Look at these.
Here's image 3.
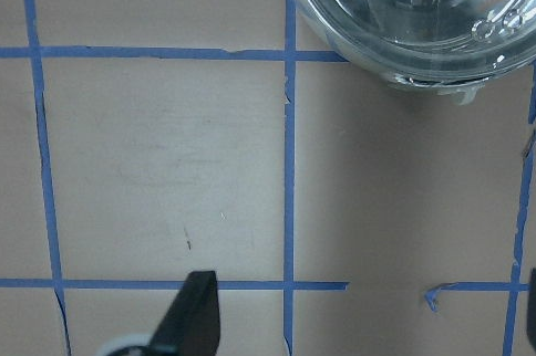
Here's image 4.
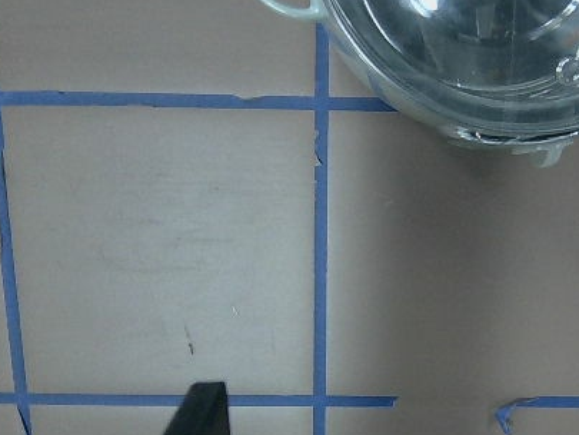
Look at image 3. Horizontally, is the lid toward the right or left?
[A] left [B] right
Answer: [B]
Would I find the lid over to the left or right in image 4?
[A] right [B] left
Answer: [A]
